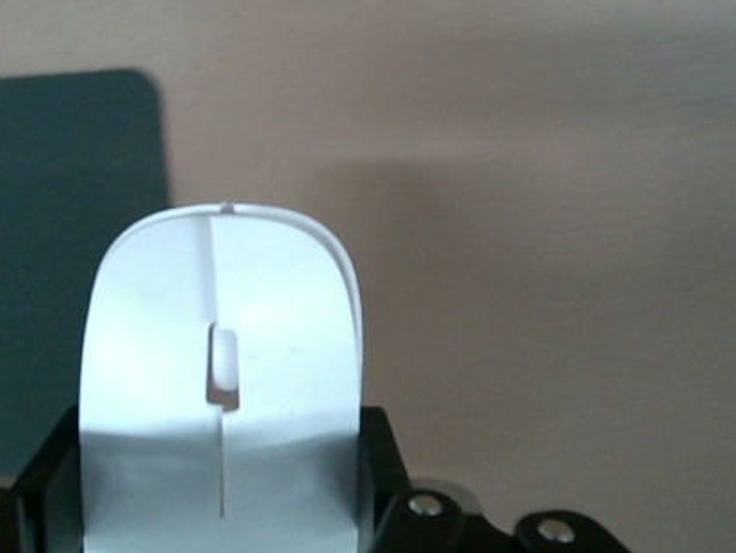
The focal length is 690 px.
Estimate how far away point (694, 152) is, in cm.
22.5
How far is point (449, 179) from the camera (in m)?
0.235
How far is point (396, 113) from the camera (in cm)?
23.3
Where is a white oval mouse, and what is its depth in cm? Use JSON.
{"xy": [220, 373], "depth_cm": 13.5}
